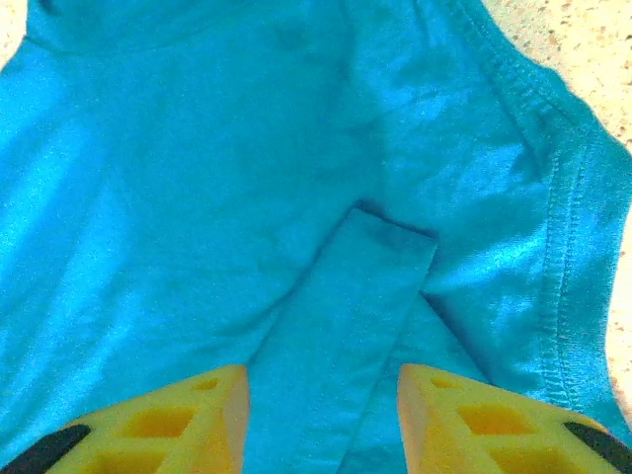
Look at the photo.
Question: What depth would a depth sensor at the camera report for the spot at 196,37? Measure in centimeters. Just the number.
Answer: 18.2

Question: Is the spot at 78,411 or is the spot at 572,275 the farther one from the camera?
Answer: spot at 78,411

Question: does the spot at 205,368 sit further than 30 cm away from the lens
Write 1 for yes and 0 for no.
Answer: 0

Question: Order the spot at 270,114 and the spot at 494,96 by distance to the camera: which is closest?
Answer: spot at 494,96

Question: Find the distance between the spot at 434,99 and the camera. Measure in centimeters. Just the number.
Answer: 15.5

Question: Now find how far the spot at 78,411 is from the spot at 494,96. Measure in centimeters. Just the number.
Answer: 26.5

